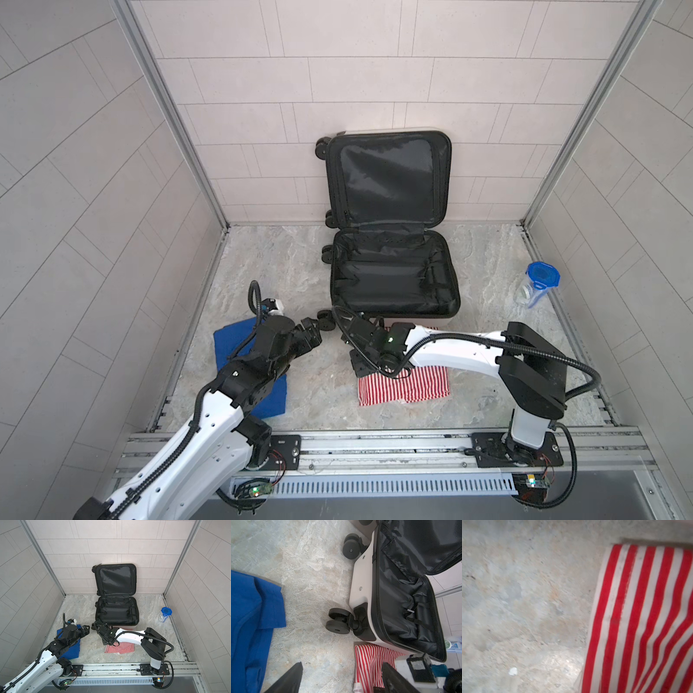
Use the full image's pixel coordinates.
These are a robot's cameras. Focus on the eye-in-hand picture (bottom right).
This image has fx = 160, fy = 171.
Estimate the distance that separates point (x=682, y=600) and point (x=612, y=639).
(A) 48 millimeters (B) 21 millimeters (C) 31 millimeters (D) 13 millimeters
(A) 48 millimeters
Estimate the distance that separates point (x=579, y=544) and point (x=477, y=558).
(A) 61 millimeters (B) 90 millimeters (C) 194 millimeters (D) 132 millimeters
(B) 90 millimeters
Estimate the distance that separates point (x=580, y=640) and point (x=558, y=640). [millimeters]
19 millimeters.
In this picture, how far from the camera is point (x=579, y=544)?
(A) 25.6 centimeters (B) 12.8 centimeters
(B) 12.8 centimeters
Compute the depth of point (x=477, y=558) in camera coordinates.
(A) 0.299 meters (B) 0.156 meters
(B) 0.156 meters
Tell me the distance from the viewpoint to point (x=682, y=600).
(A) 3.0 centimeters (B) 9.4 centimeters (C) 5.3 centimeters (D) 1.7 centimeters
(B) 9.4 centimeters
